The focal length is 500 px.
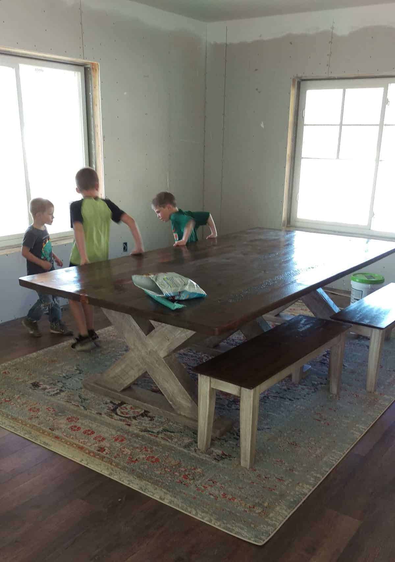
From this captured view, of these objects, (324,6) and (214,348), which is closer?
(214,348)

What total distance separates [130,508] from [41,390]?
1.11 meters

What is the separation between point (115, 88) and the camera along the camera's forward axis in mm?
4328

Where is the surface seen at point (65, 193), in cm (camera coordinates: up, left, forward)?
(75, 112, 429)

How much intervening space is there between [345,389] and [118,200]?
269 centimetres

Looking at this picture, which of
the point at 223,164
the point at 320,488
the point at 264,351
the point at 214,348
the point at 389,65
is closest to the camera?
the point at 320,488

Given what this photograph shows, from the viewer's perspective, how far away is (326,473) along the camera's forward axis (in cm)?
211

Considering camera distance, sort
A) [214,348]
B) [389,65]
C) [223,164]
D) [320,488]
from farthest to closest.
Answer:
[223,164] → [389,65] → [214,348] → [320,488]

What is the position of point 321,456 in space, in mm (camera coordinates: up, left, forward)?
(-775, -546, 2221)

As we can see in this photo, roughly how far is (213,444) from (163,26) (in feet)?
12.9

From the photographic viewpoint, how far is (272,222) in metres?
5.26

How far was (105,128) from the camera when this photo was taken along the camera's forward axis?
4312mm

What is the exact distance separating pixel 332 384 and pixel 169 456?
3.54 ft

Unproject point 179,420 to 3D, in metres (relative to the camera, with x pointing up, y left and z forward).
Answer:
(-0.68, 0.09, 2.44)

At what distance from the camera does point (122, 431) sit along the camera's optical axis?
2.38 meters

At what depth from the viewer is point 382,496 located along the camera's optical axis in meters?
1.97

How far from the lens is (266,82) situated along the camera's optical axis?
16.4 ft

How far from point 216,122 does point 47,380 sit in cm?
354

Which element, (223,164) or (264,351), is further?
(223,164)

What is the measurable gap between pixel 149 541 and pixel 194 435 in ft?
2.27

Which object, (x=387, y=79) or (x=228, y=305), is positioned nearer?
(x=228, y=305)

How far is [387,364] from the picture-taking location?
321cm

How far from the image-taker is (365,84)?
15.0 ft
